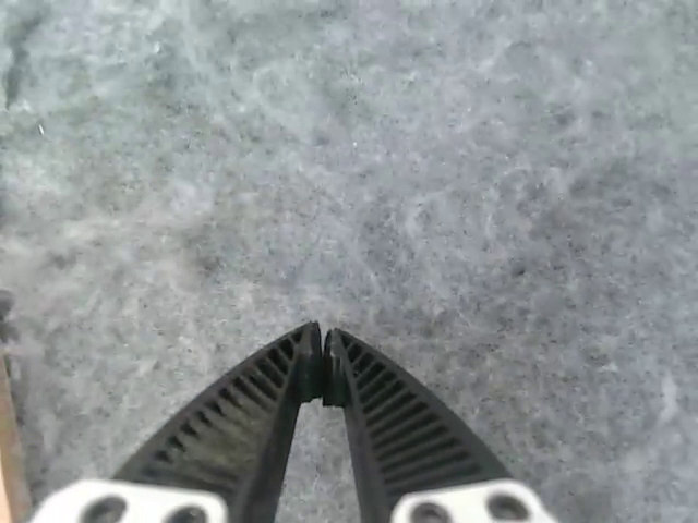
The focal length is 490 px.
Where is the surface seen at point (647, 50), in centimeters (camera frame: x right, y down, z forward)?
(10.0, -6.8, 16.4)

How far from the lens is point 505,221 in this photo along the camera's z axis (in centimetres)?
15.2

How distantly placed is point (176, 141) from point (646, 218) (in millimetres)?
147

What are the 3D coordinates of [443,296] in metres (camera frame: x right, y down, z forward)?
(0.030, 0.012, 0.148)

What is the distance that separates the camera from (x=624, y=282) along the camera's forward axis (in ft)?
0.487

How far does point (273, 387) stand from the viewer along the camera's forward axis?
0.106 meters

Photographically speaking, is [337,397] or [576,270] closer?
[337,397]

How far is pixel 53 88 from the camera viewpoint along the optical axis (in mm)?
159

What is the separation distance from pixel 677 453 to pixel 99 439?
0.162m

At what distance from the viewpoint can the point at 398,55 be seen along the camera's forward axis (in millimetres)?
163

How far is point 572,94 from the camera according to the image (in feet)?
0.526

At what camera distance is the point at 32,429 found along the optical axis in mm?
139

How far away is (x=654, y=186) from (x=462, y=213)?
6.0 cm

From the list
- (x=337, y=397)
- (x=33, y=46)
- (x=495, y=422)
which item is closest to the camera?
(x=337, y=397)

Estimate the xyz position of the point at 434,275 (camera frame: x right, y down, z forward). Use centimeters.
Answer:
(2.7, 0.6, 14.9)

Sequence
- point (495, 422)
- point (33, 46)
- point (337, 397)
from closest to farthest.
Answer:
point (337, 397) → point (495, 422) → point (33, 46)

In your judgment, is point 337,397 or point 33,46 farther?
point 33,46

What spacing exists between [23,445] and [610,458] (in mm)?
164

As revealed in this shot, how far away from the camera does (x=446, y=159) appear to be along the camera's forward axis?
0.156m

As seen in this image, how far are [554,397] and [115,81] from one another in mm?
166

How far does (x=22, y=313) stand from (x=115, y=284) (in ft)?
0.091

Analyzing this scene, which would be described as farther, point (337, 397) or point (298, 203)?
point (298, 203)

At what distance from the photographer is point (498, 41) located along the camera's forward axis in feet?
0.538
